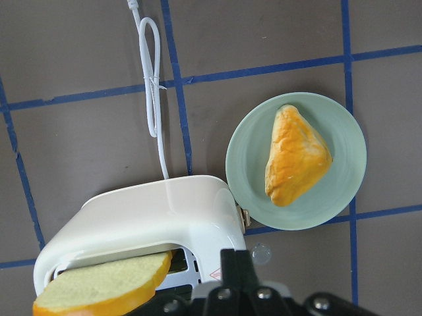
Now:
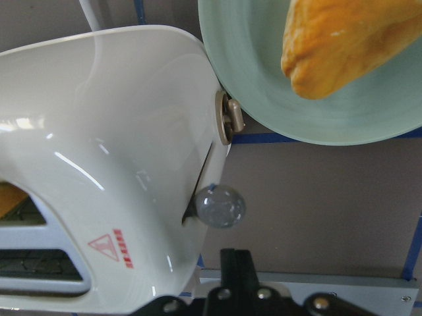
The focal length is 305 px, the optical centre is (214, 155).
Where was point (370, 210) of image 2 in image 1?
[323, 271]
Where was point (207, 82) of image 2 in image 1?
[232, 202]
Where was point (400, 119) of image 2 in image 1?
[325, 213]
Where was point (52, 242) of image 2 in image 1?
[187, 280]
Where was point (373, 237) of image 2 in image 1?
[329, 291]
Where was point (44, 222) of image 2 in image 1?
[185, 269]
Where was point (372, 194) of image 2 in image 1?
[322, 260]
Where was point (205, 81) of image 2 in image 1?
[232, 201]
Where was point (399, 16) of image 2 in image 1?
[313, 170]
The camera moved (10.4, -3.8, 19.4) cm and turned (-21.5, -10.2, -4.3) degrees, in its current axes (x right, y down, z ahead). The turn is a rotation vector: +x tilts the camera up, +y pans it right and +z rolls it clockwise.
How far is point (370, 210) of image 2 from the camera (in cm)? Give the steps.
In image 1: (323, 271)
Lens distortion: small
With the camera's turn undone = (323, 271) rotated by (21.5, 10.2, 4.3) degrees = (373, 165)
Disparity in y = 165 − 210 = -45 px
Pixels from centre = 165 − 155 = 10 px
Depth = (focal length × move down − pixels from centre × move ahead) ÷ disparity = (305 × (-3.8) − 10 × 19.4) ÷ (-45) = (-1159 − 194) ÷ (-45) = -1353 ÷ (-45) = 30.1 cm
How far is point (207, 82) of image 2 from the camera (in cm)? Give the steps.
In image 1: (232, 202)
Lens distortion: small
With the camera's turn undone = (232, 202) rotated by (21.5, 10.2, 4.3) degrees = (290, 89)
Disparity in x = 290 − 207 = 83 px
Pixels from centre = 290 − 214 = 76 px
Depth = (focal length × move right − pixels from centre × move ahead) ÷ disparity = (305 × 10.4 − 76 × 19.4) ÷ 83 = (3172 − 1474.4) ÷ 83 = 1697.6 ÷ 83 = 20.5 cm
